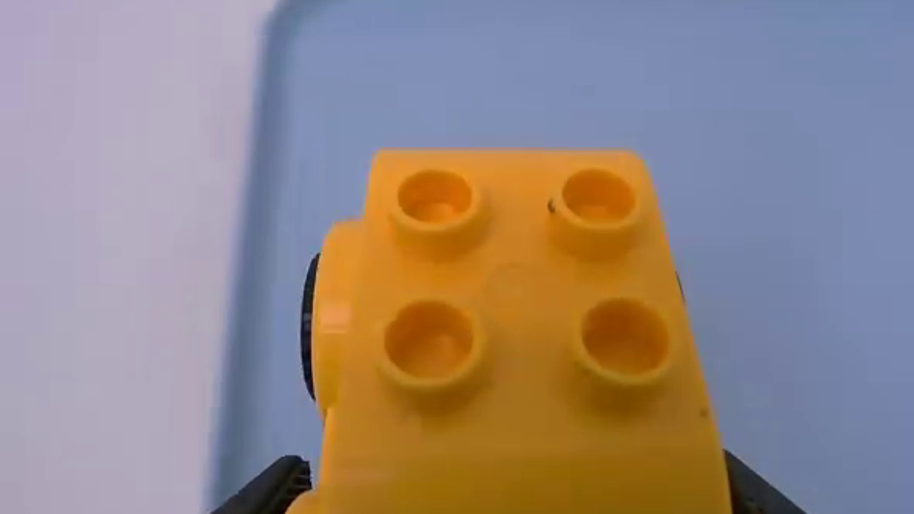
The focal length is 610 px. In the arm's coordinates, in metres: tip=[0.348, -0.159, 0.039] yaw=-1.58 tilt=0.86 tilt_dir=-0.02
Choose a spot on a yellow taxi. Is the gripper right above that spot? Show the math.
Yellow taxi: at (519, 415)
Spot straight below the gripper: (502, 488)
Error right in the picture ≈ 0.002 m
Error up in the picture ≈ 0.005 m
Picture right, in the arm's axes = (cos(yaw), sin(yaw)) = (cos(-1.58), sin(-1.58)) = (-0.009, -1.000)
Picture up, in the arm's axes = (-sin(yaw), cos(yaw)) = (1.000, -0.009)
Move = error right × picture right + error up × picture up = 0.002 × (-0.009, -1.000) + 0.005 × (1.000, -0.009) = (0.005, -0.002) m
Goal = tip + move = (0.348, -0.159) + (0.005, -0.002) = (0.353, -0.161) m
Distance to move = √(0.005² + (-0.002)²) = 0.005 m
Lined up (within 0.02 m)? 0.005 < 0.02, so yes
